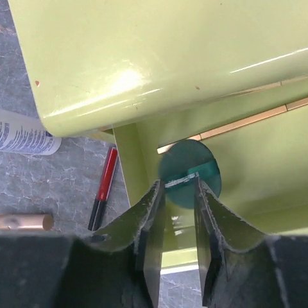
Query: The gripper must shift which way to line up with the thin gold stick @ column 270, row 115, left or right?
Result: The side of the gripper that the thin gold stick @ column 270, row 115 is on is the right.
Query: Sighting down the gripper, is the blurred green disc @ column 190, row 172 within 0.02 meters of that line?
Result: No.
